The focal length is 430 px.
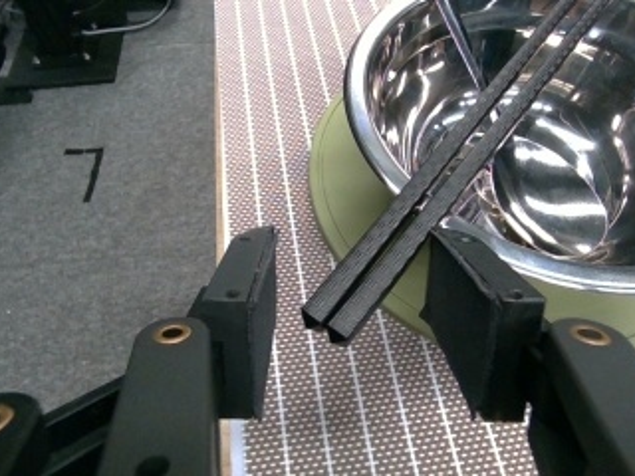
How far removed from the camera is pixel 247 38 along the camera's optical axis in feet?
0.760

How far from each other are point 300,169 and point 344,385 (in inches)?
3.61

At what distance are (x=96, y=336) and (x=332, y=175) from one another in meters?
0.823

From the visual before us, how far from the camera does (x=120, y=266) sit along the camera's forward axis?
91.2cm

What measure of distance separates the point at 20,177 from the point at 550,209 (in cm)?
119.8

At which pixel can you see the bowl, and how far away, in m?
(590, 139), 0.176 m

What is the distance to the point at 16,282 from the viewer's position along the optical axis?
2.952ft

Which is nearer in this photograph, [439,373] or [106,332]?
[439,373]

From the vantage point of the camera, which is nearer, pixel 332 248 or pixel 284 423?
pixel 284 423

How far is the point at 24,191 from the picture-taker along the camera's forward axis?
101.6 cm

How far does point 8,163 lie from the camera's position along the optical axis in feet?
3.467

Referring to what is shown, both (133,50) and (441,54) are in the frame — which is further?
(133,50)

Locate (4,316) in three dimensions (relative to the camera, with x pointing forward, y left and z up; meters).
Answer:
(0.863, 0.633, -0.159)

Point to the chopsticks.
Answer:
(449, 169)

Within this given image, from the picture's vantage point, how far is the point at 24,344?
834 millimetres

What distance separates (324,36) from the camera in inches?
9.11

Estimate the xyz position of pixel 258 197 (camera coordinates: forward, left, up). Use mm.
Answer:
(181, 25, 17)

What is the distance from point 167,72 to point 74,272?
62.1 cm

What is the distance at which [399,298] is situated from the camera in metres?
0.151
